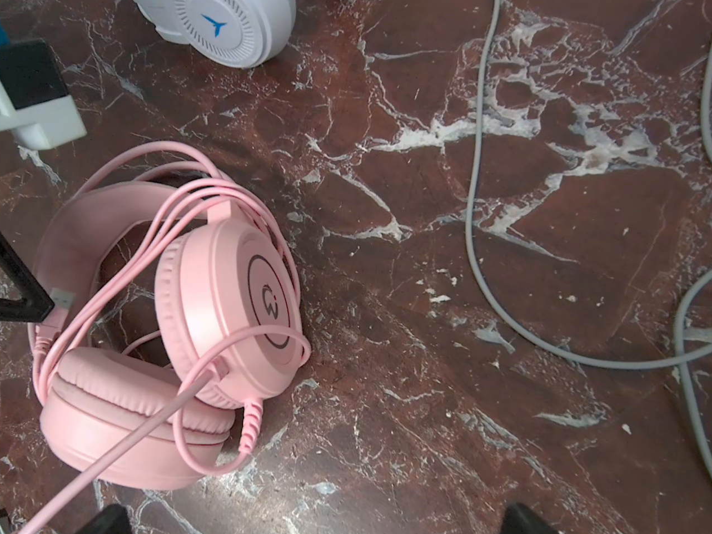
1. Which direction in the image, down or up, should the pink headset @ (x=245, y=331) be moved toward the white headphones @ (x=234, y=18)?
up
2. To open up space between the gripper and the pink headset @ (x=245, y=331), which way should the gripper move sideways?
right
3. If the robot picked up the pink headset @ (x=245, y=331) and carried it to the white headphones @ (x=234, y=18), would that object end up farther from the camera or closer to it than where it started?
farther
4. which way would the white headphones @ (x=234, y=18) have to go, left or right, to be in the middle of the frame horizontally?
right
